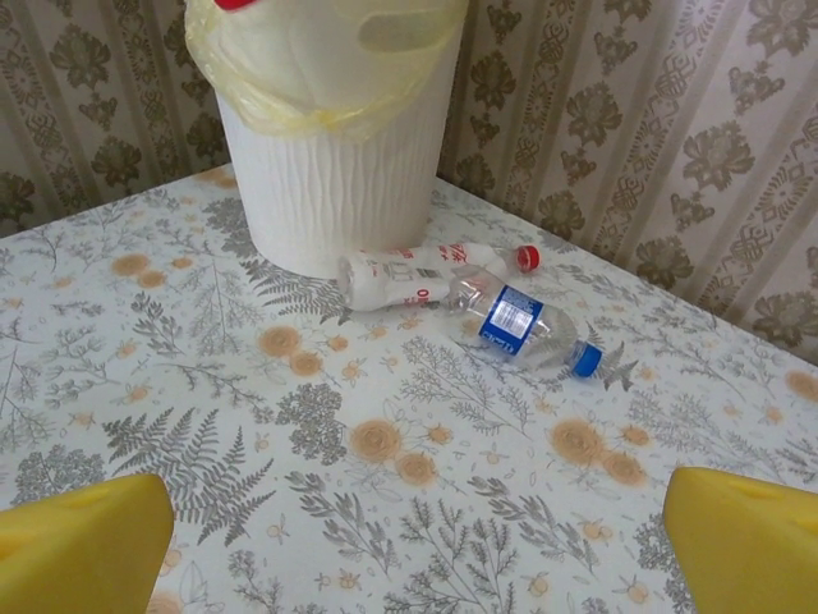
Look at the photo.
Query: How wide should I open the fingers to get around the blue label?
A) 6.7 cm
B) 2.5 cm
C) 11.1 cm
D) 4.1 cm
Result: D)
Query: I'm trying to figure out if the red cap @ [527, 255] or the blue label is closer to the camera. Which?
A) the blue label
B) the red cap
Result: A)
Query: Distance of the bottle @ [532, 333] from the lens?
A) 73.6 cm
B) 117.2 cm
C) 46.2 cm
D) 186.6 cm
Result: C)
